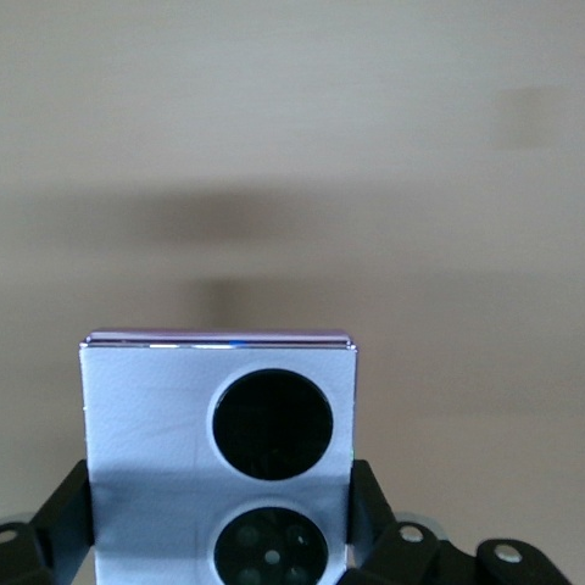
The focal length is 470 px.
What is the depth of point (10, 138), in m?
0.238
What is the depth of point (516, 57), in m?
0.228
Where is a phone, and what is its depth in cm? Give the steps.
Position in the image: (219, 432)
Edge pixels: (87, 457), (352, 457)
Span in pixels = 352 − 87 = 265 px
True span ≈ 7.5 cm
Depth = focal length × true span / span in pixels = 470 × 7.5 / 265 = 13.3 cm
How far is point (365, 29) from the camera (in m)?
0.223
